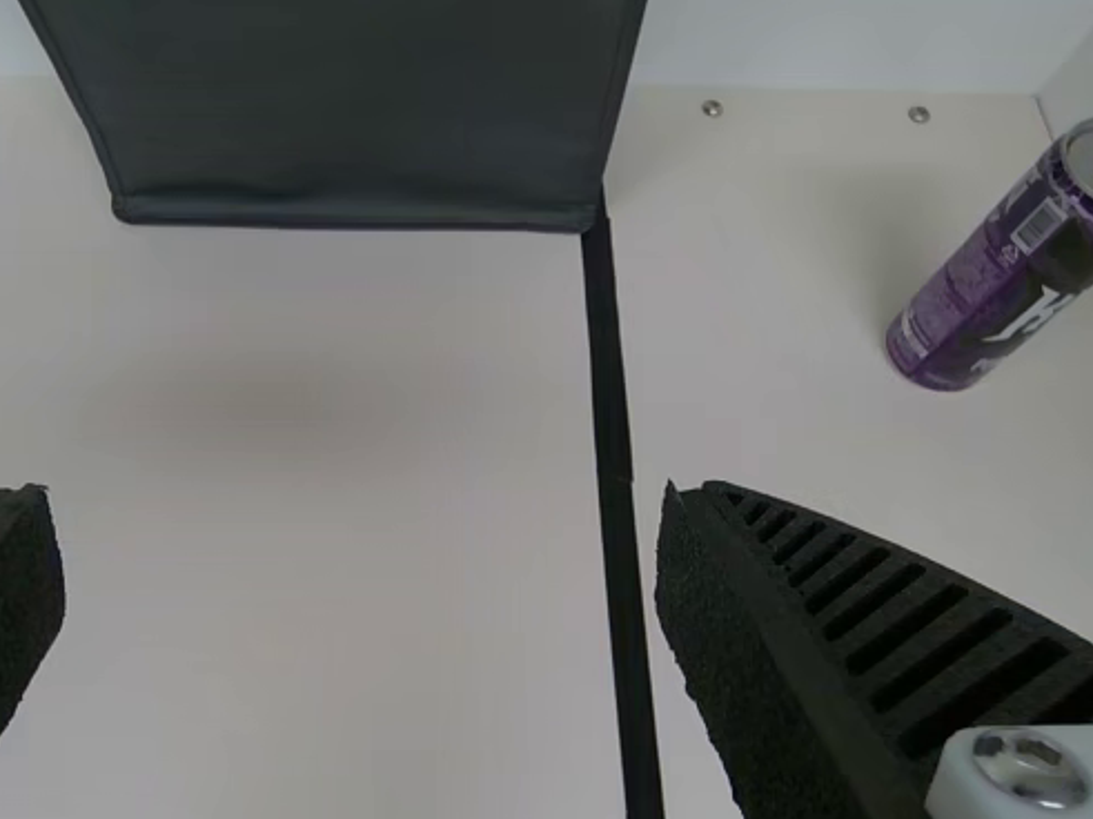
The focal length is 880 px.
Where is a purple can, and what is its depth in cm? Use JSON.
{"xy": [1056, 237], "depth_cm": 38.2}
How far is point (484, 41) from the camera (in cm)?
41.8
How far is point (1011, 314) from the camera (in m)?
0.424
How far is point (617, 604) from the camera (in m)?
0.441
